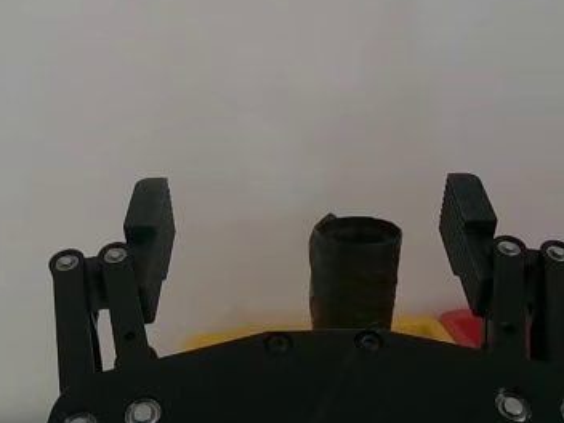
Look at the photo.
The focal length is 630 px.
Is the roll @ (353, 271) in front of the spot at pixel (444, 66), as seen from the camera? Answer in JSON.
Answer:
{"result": true}
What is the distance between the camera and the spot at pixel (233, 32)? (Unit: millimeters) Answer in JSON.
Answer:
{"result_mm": 402}
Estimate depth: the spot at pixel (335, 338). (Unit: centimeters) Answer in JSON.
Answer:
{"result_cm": 12.1}
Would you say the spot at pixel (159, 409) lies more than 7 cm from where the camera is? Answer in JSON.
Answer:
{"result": true}
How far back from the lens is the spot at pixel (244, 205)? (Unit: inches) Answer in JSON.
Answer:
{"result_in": 17.4}
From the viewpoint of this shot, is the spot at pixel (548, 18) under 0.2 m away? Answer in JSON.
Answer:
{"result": false}
